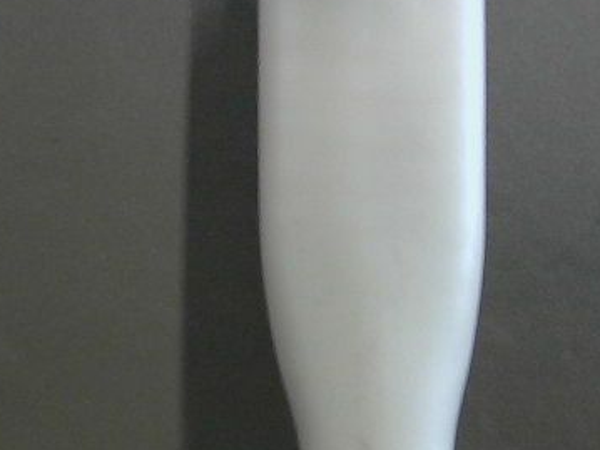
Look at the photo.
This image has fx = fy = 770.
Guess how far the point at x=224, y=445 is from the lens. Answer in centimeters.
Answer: 19.6 centimeters
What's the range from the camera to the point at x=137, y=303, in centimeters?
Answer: 19.9 centimeters
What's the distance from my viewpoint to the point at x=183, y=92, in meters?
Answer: 0.201 meters
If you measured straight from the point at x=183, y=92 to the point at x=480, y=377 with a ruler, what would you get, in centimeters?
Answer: 10.5 centimeters
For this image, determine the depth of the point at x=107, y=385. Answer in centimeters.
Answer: 19.8 centimeters
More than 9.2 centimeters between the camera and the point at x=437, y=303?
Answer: Yes
